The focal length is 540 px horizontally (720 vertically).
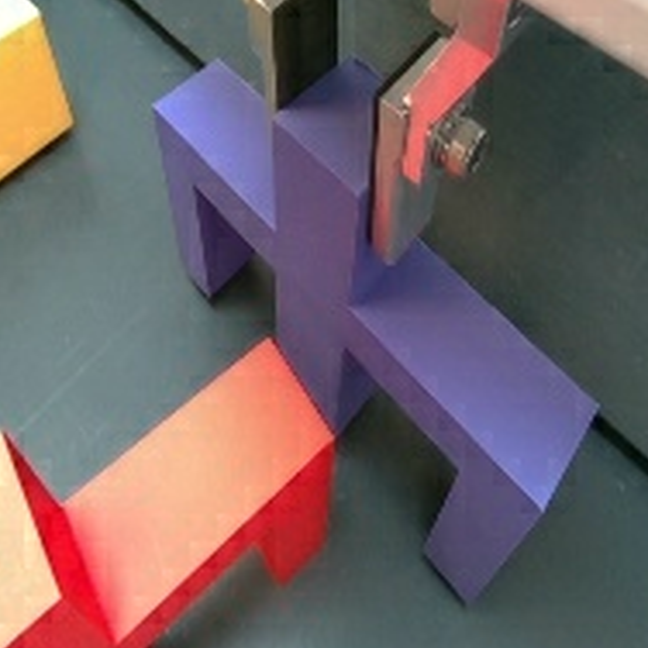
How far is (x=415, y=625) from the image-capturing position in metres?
0.189

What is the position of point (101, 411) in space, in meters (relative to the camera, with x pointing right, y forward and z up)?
(-0.090, 0.217, -0.026)

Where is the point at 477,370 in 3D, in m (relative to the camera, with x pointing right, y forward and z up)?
(0.041, 0.146, -0.009)

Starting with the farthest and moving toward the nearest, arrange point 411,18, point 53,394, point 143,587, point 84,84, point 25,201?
point 84,84 > point 25,201 > point 411,18 > point 53,394 > point 143,587

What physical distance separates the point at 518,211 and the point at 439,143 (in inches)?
4.87

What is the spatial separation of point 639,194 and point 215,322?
176 millimetres

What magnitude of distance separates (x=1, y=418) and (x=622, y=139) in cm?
25.7

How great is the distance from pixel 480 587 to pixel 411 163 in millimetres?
112

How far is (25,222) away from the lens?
0.840 ft

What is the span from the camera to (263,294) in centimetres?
24.5

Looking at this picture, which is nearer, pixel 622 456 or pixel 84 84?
pixel 622 456

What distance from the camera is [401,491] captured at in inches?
8.23

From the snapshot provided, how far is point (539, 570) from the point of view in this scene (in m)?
0.199

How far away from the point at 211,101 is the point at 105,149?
0.112 metres

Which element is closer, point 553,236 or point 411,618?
point 411,618

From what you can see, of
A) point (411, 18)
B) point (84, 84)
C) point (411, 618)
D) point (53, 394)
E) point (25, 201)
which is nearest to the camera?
point (411, 618)

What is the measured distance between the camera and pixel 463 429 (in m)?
0.142

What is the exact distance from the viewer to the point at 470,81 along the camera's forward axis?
0.112 meters

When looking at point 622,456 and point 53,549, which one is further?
point 622,456

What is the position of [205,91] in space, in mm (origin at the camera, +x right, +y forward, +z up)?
(-45, 198, 66)

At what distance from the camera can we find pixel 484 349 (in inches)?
5.86

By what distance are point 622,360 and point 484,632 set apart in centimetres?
9.5

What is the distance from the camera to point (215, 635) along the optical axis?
0.184m
